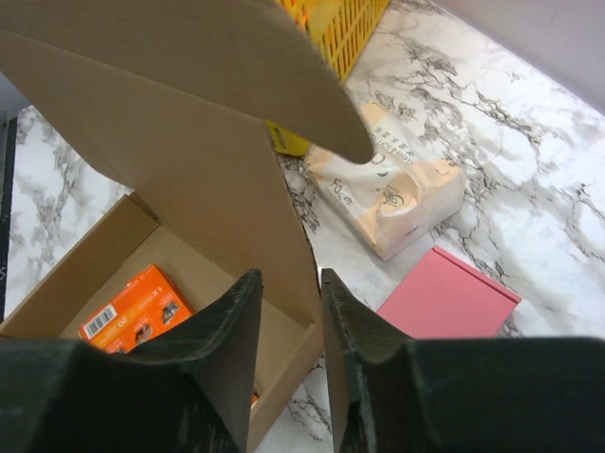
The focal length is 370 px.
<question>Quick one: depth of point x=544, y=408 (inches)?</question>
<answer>Approximately 1.2 in.</answer>
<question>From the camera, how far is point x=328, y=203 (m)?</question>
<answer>Its depth is about 0.412 m.</answer>
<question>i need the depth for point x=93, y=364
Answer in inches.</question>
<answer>1.4 in, roughly.</answer>
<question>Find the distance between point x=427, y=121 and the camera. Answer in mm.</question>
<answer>Roughly 439 mm.</answer>
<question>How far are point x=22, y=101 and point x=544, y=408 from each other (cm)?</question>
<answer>Around 91.8 cm, point to point.</answer>
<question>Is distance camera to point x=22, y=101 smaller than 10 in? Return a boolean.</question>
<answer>false</answer>
